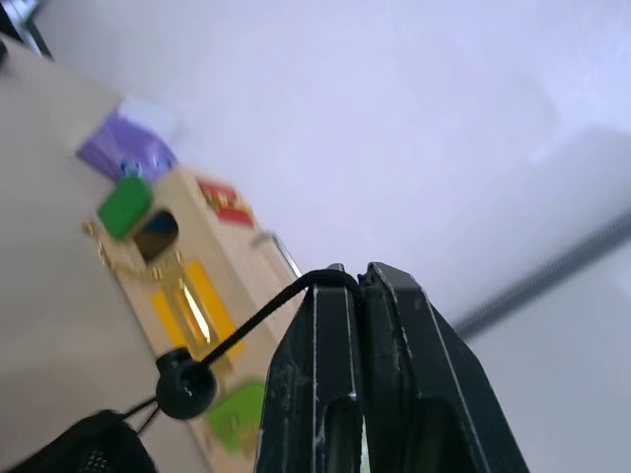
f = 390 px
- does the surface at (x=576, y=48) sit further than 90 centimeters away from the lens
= no
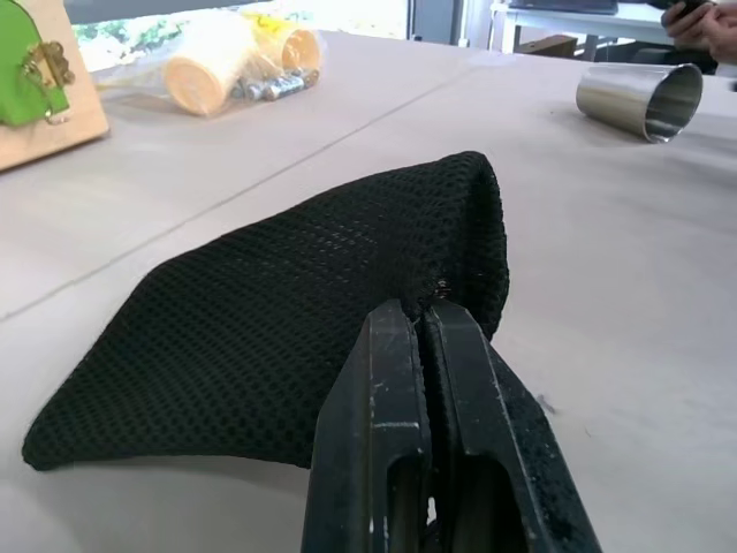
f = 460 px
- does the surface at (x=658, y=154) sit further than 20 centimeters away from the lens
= yes
